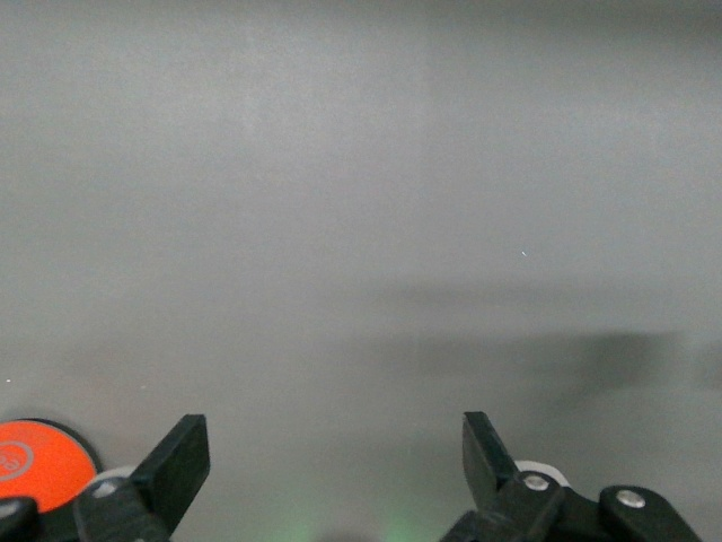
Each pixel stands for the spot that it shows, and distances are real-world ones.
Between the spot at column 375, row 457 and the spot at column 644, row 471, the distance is 41 cm.
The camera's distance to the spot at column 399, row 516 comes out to 66 cm.
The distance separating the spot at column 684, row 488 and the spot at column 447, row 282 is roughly 49 cm.
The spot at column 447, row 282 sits 58 cm from the camera.
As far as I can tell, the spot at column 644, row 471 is 65 cm from the camera.
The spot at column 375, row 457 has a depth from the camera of 64 cm.
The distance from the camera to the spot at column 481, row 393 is 62 cm.
